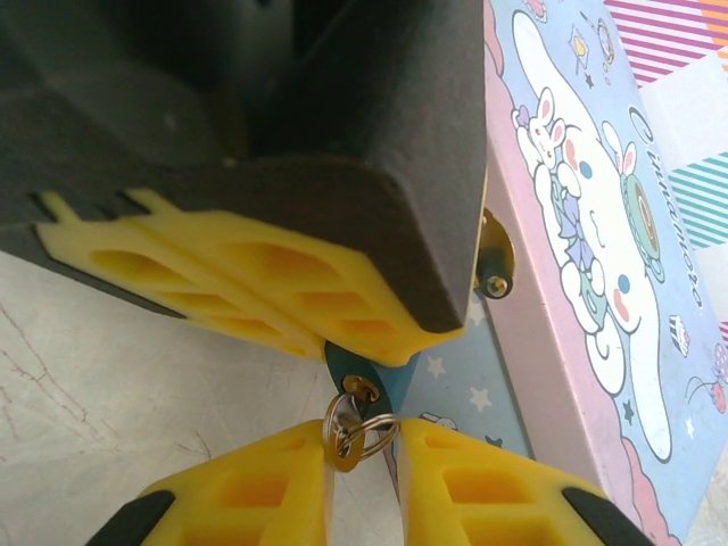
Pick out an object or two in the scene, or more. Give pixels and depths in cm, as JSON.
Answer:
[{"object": "key", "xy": [346, 441], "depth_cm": 8.7}, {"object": "tin", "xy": [592, 228], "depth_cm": 12.3}, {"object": "padlock", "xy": [350, 373], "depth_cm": 8.8}]

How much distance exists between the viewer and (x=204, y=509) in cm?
6.1

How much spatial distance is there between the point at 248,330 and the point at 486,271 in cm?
4.6

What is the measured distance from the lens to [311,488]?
0.065 m

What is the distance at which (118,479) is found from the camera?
0.337 ft

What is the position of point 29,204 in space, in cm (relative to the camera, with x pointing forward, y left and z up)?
(4.3, 3.2, 0.7)

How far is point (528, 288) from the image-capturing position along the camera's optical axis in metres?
0.098

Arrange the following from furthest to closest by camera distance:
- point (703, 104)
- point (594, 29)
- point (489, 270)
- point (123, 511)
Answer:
point (703, 104) → point (594, 29) → point (489, 270) → point (123, 511)

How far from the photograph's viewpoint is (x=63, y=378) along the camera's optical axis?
0.100 metres

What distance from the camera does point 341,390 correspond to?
0.092 m

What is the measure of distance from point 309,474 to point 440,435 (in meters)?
0.026

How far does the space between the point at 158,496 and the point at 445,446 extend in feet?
0.153

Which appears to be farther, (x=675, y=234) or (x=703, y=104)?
(x=703, y=104)

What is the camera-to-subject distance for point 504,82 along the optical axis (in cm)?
10.8

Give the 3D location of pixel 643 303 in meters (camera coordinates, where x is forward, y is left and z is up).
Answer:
(0.135, -0.087, -0.009)

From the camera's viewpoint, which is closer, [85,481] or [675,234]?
[85,481]

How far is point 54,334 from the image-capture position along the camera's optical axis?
0.331 ft
